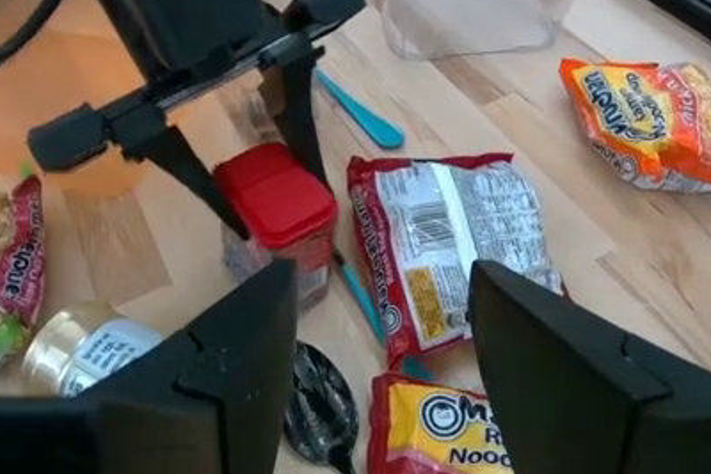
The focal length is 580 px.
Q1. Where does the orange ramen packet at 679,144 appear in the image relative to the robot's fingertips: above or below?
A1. In the image, the orange ramen packet at 679,144 is above the robot's fingertips.

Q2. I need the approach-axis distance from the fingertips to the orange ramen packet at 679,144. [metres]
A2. About 0.257 metres, forward only.

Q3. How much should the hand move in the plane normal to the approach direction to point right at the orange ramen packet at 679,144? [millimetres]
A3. It's 212 millimetres right and 49 millimetres down.

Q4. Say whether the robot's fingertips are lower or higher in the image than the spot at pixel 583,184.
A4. In the image, the robot's fingertips appear lower than the spot at pixel 583,184.

